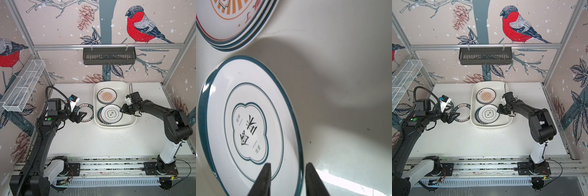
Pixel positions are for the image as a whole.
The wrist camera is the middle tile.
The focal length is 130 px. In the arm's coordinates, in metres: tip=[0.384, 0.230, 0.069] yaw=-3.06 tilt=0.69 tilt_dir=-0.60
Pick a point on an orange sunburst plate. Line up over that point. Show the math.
Orange sunburst plate: pixel (234, 4)
Spot straight below the gripper: (310, 146)
Gap right in the picture ≈ -0.091 m
Gap up in the picture ≈ 0.152 m
Picture right, in the arm's axes = (cos(yaw), sin(yaw)) = (cos(-3.06), sin(-3.06)) = (-0.997, -0.082)
Picture up, in the arm's axes = (-sin(yaw), cos(yaw)) = (0.082, -0.997)
Move = gap right × picture right + gap up × picture up = -0.091 × (-0.997, -0.082) + 0.152 × (0.082, -0.997) = (0.103, -0.144) m
New position = tip + move = (0.384, 0.230) + (0.103, -0.144) = (0.487, 0.086) m
Distance to move = √(0.103² + (-0.144)²) = 0.177 m
Lined up before moving (within 0.02 m)? 0.177 ≥ 0.02, so no
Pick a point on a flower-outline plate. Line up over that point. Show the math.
Flower-outline plate: pixel (249, 130)
Spot straight below the gripper: (310, 146)
Gap right in the picture ≈ -0.076 m
Gap up in the picture ≈ 0.007 m
Picture right, in the arm's axes = (cos(yaw), sin(yaw)) = (cos(-3.06), sin(-3.06)) = (-0.997, -0.082)
Picture up, in the arm's axes = (-sin(yaw), cos(yaw)) = (0.082, -0.997)
Move = gap right × picture right + gap up × picture up = -0.076 × (-0.997, -0.082) + 0.007 × (0.082, -0.997) = (0.076, -0.001) m
New position = tip + move = (0.384, 0.230) + (0.076, -0.001) = (0.460, 0.229) m
Distance to move = √(0.076² + (-0.001)²) = 0.076 m
Lined up before moving (within 0.02 m)? 0.076 ≥ 0.02, so no
